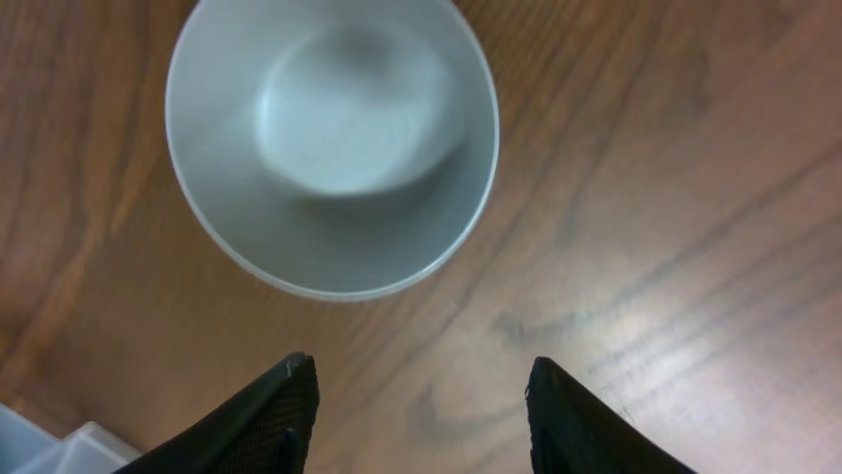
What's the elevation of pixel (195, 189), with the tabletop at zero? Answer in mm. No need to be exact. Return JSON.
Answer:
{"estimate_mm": 45}
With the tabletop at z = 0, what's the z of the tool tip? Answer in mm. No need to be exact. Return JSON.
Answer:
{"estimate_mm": 111}
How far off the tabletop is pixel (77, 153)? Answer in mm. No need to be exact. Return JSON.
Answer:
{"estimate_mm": 0}
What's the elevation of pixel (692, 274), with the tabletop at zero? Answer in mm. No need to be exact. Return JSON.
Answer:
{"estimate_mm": 0}
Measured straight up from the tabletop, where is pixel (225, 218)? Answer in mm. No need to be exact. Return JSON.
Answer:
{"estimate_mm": 40}
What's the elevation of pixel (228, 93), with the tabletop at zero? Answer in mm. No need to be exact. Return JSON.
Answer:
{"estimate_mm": 25}
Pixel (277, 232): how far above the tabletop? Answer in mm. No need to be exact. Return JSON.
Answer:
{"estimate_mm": 24}
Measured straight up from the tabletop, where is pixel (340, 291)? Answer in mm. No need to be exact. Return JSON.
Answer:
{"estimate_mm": 46}
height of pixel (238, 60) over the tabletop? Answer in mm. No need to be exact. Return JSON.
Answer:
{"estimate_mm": 24}
